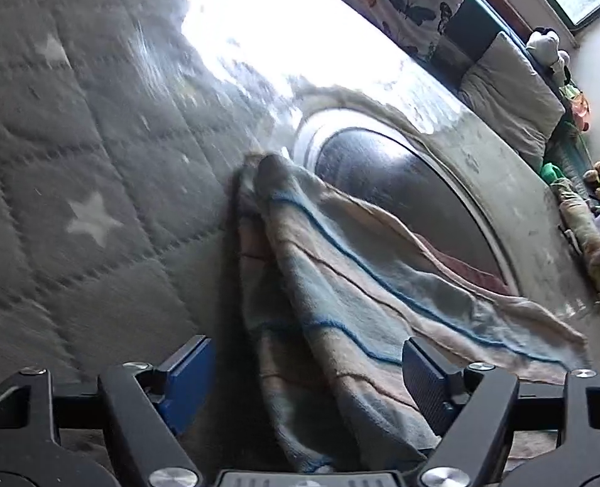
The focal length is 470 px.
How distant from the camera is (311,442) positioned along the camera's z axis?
0.525 feet

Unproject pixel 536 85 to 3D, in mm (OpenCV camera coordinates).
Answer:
(1135, -756, 1947)

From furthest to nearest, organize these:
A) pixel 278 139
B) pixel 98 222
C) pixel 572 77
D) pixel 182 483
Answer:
pixel 572 77, pixel 278 139, pixel 98 222, pixel 182 483

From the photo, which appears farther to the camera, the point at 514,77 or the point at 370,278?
the point at 514,77

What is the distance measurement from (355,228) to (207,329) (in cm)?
11.2

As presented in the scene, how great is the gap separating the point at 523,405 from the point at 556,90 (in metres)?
2.502

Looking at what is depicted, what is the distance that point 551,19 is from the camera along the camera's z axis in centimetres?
244.2

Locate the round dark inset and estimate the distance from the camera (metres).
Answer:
(387, 179), 0.348 metres

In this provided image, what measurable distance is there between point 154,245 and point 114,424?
0.114 metres

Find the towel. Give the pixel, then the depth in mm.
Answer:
(345, 294), 208 mm

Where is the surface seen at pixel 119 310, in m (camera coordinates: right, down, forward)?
(-0.066, 0.025, 0.160)

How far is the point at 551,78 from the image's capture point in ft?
6.793

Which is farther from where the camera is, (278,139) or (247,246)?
(278,139)

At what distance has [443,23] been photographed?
5.799 feet

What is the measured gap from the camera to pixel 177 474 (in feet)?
0.203

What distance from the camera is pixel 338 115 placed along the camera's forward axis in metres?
0.349

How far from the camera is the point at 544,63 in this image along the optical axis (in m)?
2.029

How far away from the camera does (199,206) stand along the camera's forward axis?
8.29 inches

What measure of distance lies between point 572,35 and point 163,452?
3414 millimetres
